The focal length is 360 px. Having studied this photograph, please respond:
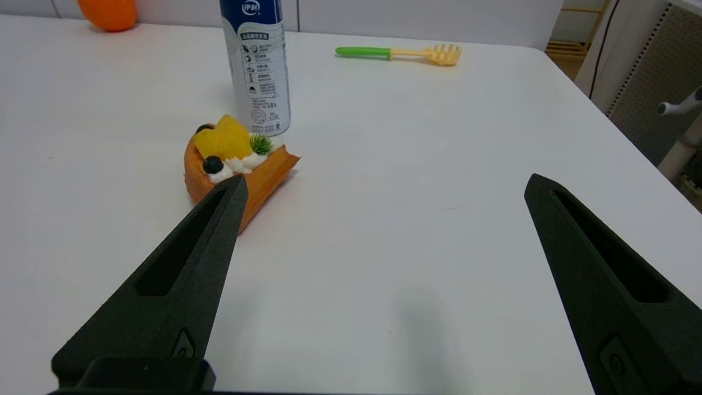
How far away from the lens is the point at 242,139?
238 mm

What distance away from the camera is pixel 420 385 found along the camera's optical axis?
0.164 m

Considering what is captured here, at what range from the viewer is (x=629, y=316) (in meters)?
0.074

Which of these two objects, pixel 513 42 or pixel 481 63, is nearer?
pixel 481 63

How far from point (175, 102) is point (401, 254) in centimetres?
29.4

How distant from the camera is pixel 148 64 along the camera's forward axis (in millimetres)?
453

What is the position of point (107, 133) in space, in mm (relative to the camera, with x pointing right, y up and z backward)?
(-220, 58, -328)

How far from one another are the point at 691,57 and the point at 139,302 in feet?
4.644

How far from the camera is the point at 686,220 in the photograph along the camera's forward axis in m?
0.256

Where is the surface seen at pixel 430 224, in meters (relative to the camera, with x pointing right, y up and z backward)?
(0.054, -0.018, -0.245)

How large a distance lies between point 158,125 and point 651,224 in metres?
0.409

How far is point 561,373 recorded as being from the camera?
16.9 cm

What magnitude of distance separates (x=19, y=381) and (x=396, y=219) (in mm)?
209

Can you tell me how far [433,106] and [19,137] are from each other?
1.268ft

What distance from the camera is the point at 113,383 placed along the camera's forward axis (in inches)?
2.30

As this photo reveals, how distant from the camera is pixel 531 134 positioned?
0.342m

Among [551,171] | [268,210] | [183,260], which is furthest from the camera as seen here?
[551,171]

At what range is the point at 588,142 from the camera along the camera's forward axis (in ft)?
1.098

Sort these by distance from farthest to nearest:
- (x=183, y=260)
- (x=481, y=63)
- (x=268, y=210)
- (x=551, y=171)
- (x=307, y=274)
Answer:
(x=481, y=63)
(x=551, y=171)
(x=268, y=210)
(x=307, y=274)
(x=183, y=260)

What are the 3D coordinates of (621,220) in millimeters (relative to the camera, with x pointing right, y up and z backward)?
(190, -16, -253)

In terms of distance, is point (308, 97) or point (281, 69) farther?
point (308, 97)

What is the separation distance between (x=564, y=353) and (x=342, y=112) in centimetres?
27.2

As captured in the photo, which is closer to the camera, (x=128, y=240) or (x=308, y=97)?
(x=128, y=240)
